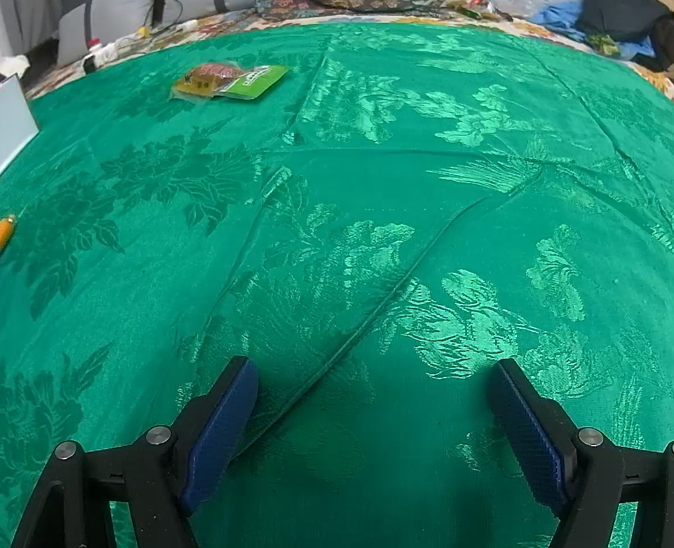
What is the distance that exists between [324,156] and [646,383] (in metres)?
0.20

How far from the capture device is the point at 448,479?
0.10 meters

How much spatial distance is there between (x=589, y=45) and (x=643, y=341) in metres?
1.03

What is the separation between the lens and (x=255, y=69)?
0.27 meters

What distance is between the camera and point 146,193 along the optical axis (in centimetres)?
19.8

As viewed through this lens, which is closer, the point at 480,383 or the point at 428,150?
the point at 480,383

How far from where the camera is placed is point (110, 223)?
0.18 metres

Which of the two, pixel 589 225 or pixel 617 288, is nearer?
pixel 617 288

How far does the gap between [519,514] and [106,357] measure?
17.2 cm

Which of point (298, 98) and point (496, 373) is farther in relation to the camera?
point (298, 98)

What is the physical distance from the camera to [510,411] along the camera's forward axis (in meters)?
0.09

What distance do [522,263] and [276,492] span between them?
0.13 meters

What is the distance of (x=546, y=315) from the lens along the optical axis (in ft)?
0.41

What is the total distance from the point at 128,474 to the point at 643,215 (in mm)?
264

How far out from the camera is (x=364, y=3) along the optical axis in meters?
0.72

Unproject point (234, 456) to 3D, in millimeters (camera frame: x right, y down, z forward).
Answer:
(-36, 61, 106)

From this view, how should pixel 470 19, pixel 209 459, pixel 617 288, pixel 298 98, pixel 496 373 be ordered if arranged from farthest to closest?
pixel 470 19, pixel 298 98, pixel 617 288, pixel 496 373, pixel 209 459

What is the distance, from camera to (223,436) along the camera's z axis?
0.280ft

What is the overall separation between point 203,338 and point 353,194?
0.10 metres

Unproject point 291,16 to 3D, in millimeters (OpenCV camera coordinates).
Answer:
(-134, -661, 740)

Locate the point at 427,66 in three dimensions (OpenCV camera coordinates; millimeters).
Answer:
(81, -196, 287)

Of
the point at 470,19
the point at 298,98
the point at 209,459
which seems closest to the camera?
the point at 209,459

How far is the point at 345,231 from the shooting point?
16.2 cm
